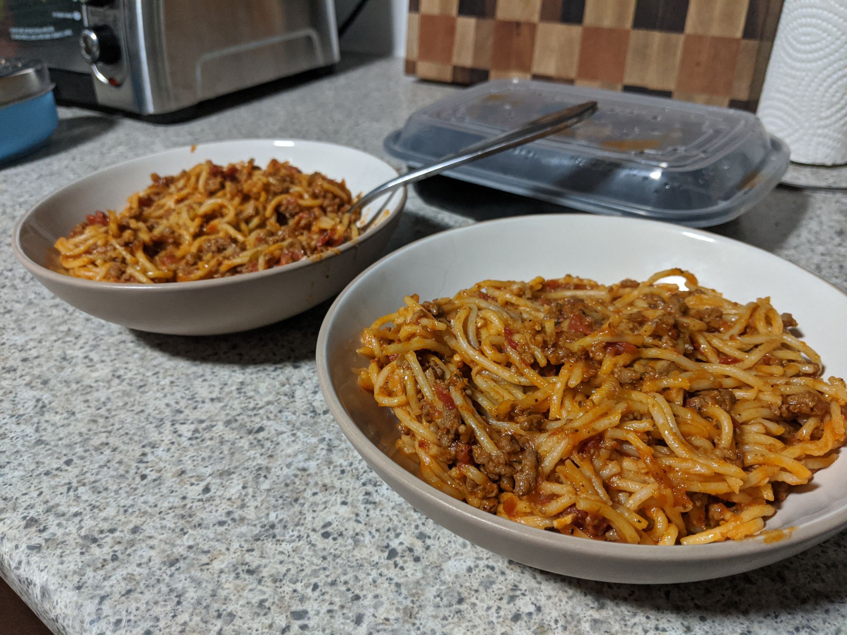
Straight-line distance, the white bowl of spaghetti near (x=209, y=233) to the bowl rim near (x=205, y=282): 11 cm.
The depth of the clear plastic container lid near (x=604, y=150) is 52 cm.
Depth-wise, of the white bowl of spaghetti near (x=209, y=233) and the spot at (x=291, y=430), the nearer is the spot at (x=291, y=430).
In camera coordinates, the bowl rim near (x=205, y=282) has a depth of 39 cm.
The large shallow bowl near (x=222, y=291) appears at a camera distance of 39 cm.
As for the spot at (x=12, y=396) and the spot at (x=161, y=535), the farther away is the spot at (x=12, y=396).
